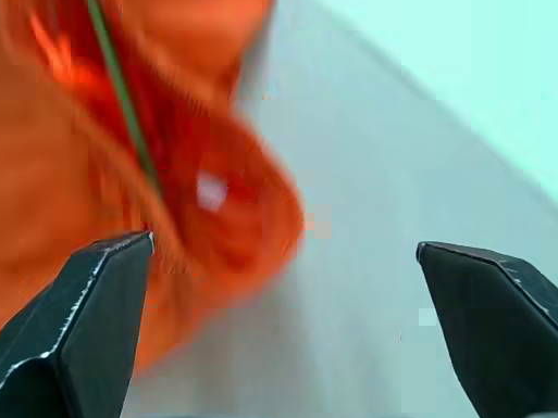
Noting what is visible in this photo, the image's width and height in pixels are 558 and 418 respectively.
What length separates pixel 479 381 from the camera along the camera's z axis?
79 millimetres

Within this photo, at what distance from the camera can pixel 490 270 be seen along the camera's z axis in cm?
7.6

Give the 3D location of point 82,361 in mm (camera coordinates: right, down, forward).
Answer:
(-28, 22, 60)

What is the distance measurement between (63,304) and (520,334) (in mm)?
70

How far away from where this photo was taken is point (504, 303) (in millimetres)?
73

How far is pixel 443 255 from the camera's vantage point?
3.70 inches

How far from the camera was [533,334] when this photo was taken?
0.066m

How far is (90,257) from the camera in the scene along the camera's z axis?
0.239 ft

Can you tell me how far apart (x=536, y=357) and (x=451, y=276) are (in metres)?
0.026

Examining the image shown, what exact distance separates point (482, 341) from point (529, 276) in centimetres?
1.5

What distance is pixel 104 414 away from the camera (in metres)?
0.067

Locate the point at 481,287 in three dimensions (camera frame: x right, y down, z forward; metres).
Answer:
(0.037, 0.014, 0.079)

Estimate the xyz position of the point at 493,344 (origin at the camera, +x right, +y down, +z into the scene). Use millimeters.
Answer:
(37, 24, 75)

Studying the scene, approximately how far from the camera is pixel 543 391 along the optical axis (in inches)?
2.53

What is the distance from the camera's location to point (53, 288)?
65 millimetres
